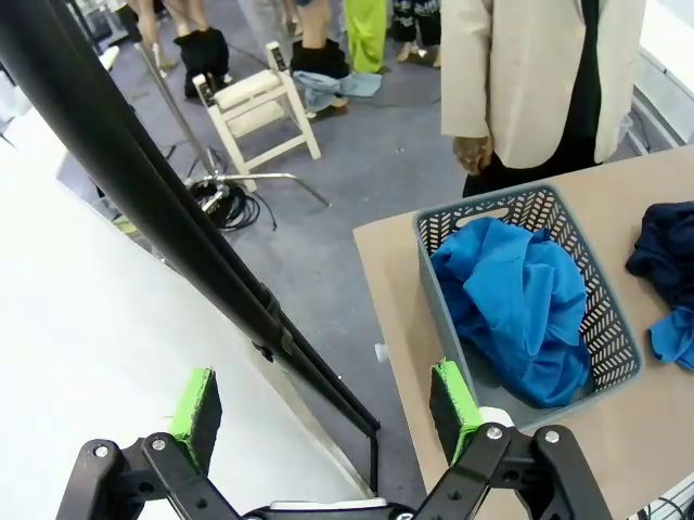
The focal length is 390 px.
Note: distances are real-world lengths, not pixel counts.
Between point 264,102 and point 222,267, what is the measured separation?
1729mm

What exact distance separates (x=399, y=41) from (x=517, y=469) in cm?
278.9

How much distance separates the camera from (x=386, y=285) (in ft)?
1.966

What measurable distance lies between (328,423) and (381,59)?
6.663 ft

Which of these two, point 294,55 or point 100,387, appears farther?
point 294,55

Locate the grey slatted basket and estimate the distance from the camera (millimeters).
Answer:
(488, 204), 512 millimeters

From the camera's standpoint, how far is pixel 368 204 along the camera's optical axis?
1.766m

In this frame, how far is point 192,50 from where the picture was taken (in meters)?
2.198

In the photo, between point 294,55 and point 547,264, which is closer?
point 547,264

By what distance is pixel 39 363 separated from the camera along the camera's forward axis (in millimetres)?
395

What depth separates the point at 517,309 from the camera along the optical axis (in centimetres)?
39.2

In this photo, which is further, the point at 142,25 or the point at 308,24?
the point at 142,25

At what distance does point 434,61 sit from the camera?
2.248 meters

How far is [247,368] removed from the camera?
1.288m

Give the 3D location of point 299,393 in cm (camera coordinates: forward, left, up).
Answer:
(140.3, 15.1, -46.9)

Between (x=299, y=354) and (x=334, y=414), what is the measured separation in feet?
3.532

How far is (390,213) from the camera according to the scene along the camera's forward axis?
1720mm

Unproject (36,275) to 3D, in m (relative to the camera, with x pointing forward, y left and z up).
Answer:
(0.516, 0.506, -0.014)
